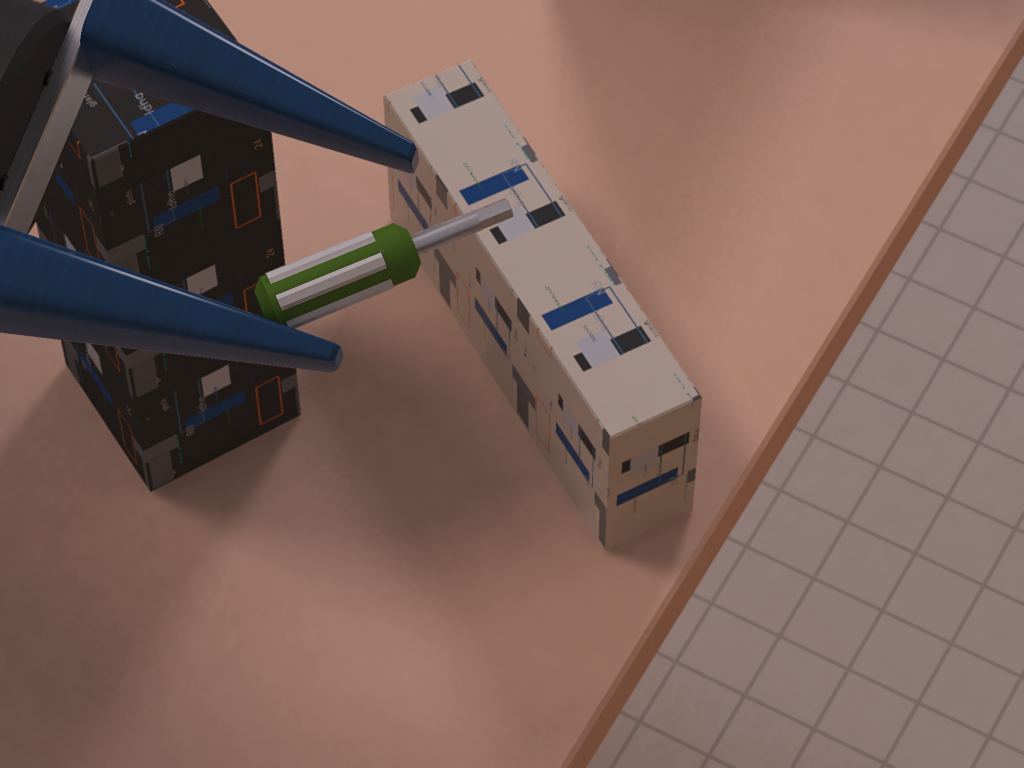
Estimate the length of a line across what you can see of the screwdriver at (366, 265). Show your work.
True span ≈ 7.7 cm
Edge pixels: (261, 308), (510, 207)
Apparent span = sqrt((510 - 261)^2 + (308 - 207)^2) = 269 px
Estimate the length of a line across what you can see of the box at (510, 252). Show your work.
True span ≈ 19.8 cm
Edge pixels: (404, 87), (679, 515)
Apparent span = sqrt((679 - 404)^2 + (515 - 87)^2) = 509 px
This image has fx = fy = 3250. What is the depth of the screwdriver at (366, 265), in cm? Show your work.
Distance from the camera = focal length * true span / apparent span = 3250 * 7.7 / 269 = 93.0 cm
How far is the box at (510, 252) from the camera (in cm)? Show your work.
Distance from the camera = focal length * true span / apparent span = 3250 * 19.8 / 509 = 126.4 cm
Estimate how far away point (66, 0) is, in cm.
112.1
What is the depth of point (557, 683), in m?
1.211
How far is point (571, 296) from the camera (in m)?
1.210
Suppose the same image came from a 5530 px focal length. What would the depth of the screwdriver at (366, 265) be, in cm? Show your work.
Distance from the camera = focal length * true span / apparent span = 5530 * 7.7 / 269 = 158.3 cm
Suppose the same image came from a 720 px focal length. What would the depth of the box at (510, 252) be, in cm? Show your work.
Distance from the camera = focal length * true span / apparent span = 720 * 19.8 / 509 = 28.0 cm
